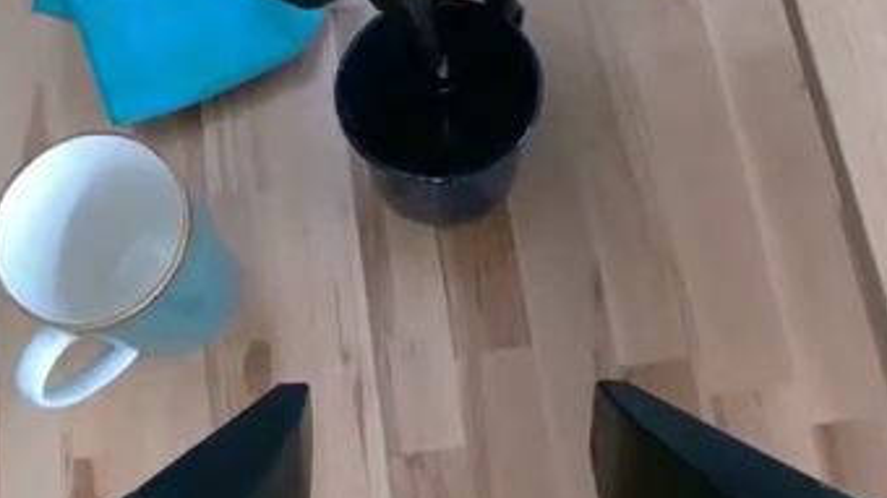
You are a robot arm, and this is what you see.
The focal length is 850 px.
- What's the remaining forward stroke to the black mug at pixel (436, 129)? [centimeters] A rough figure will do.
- 34 cm
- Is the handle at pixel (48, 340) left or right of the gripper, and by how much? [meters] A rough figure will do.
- 0.17 m to the left
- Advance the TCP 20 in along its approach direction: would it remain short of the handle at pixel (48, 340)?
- nope
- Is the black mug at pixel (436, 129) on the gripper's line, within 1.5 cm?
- nope
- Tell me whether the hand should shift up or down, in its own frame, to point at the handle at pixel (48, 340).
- down
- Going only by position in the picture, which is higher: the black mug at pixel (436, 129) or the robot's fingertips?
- the black mug at pixel (436, 129)
